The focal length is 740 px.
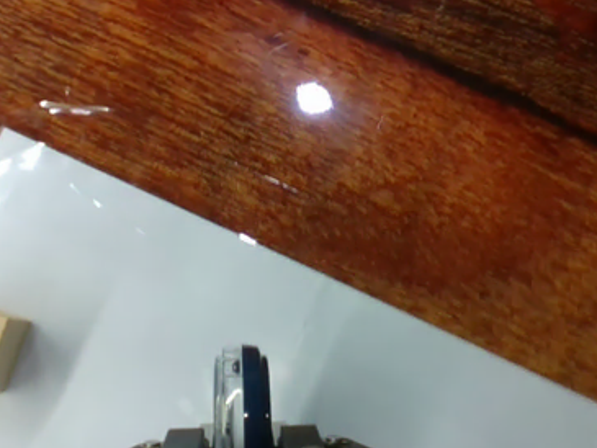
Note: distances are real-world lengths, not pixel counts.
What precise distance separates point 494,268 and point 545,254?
22 mm

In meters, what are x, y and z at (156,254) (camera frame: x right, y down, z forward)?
(-0.058, 0.012, 0.300)

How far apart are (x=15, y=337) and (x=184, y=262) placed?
2.80 inches

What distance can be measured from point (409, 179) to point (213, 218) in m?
0.08

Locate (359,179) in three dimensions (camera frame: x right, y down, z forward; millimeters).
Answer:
(25, -19, 311)

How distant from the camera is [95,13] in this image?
0.31 metres

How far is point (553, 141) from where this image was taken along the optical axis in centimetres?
31.9

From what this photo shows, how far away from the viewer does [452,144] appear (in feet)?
1.04

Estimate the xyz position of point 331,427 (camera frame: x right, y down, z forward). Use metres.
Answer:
(0.013, 0.081, 0.295)

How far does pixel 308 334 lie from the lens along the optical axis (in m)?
0.30

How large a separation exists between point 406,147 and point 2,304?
17.9 centimetres

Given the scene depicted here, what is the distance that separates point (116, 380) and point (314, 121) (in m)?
0.13

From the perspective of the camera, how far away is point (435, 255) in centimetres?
30.9

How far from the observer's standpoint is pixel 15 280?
0.29 m

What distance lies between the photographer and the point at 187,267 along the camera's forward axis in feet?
0.98

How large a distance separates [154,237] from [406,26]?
141 millimetres

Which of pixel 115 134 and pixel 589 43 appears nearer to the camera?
pixel 115 134

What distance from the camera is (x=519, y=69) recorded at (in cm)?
32.3

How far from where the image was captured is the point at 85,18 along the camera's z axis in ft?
1.03

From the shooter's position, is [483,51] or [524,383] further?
[483,51]
